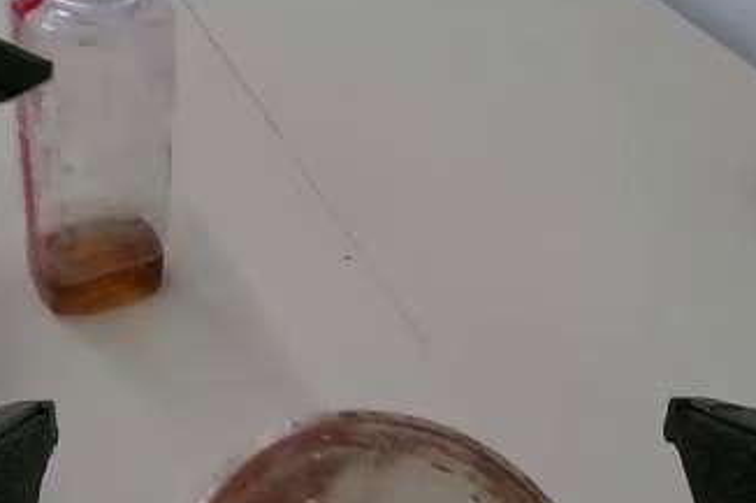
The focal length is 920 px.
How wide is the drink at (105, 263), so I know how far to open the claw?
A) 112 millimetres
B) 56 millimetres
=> B) 56 millimetres
